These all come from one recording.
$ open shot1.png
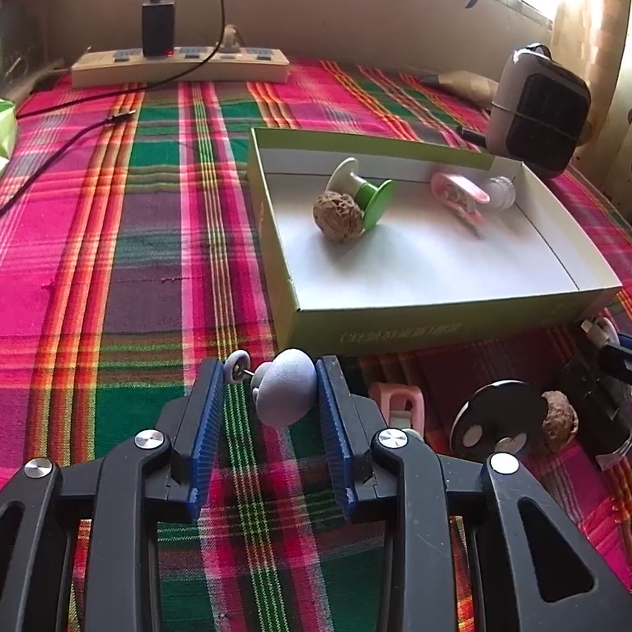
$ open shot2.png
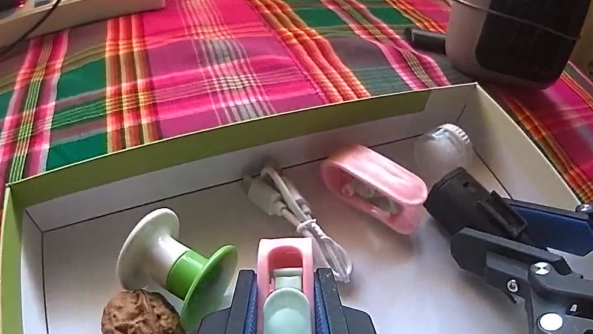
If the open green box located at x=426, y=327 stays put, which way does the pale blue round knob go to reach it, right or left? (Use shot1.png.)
right
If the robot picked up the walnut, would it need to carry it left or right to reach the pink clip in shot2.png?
right
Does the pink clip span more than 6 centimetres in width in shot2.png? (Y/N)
N
